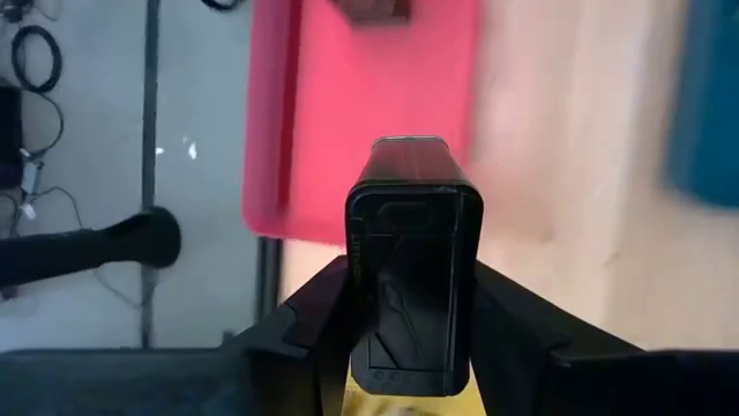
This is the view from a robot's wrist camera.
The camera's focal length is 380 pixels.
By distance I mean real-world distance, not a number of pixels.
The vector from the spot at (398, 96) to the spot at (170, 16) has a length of 1.54 meters.
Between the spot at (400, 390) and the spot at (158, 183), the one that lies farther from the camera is the spot at (158, 183).
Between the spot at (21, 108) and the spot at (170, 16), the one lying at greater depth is the spot at (21, 108).
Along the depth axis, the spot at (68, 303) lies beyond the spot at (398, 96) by 1.38 meters.
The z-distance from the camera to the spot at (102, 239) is 1.27 meters.
